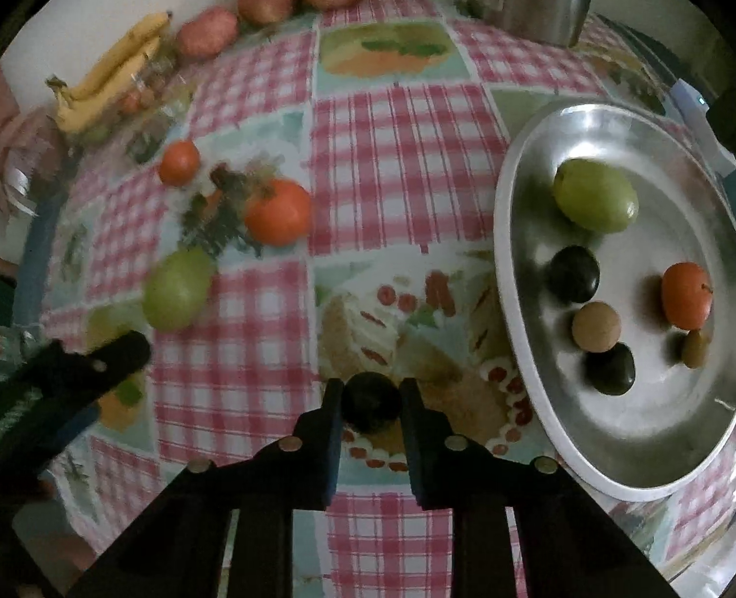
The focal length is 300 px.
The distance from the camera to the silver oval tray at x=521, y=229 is 122 millimetres.
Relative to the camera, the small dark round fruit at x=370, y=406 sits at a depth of 112 millimetres.
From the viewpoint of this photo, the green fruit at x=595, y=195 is 106 millimetres away.
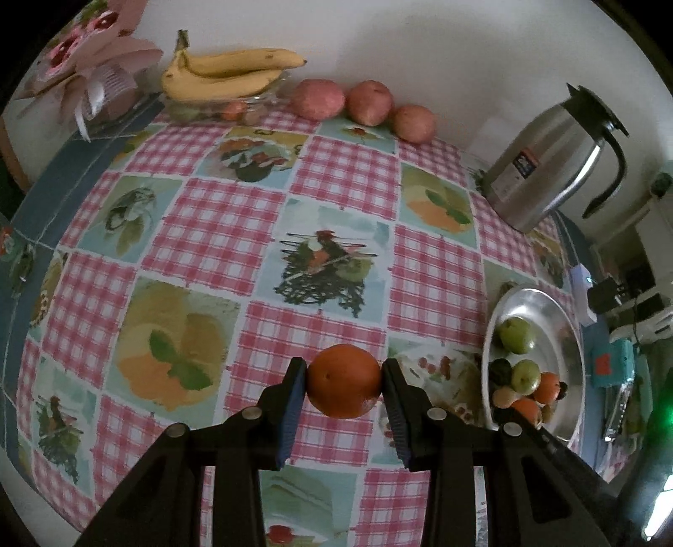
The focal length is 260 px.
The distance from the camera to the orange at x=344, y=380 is 102 millimetres.
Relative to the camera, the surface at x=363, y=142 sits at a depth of 322 millimetres.
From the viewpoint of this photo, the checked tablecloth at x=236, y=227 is 233 millimetres away.
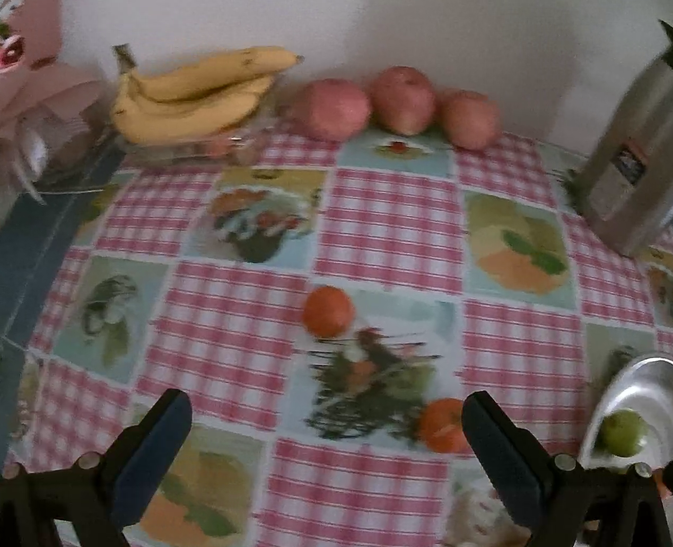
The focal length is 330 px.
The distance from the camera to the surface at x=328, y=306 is 214 millimetres.
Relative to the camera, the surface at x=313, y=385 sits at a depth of 216 millimetres.
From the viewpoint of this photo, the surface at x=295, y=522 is 168 millimetres away.
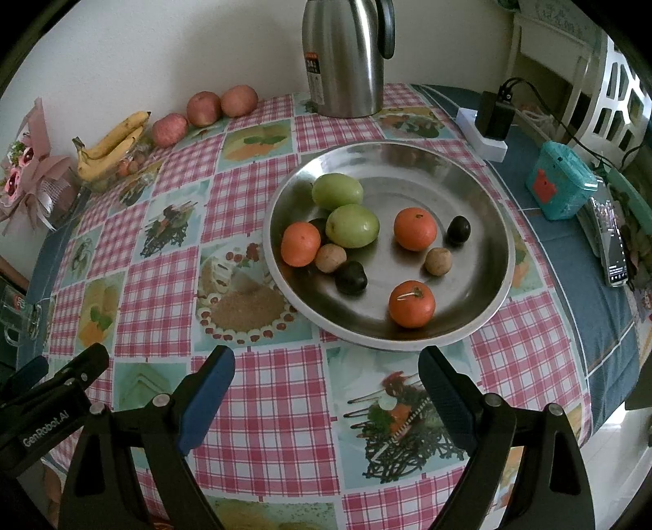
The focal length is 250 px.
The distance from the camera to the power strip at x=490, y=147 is 257 millimetres.
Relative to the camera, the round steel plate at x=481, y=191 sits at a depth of 212 millimetres.
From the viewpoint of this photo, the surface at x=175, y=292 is 233 millimetres away.
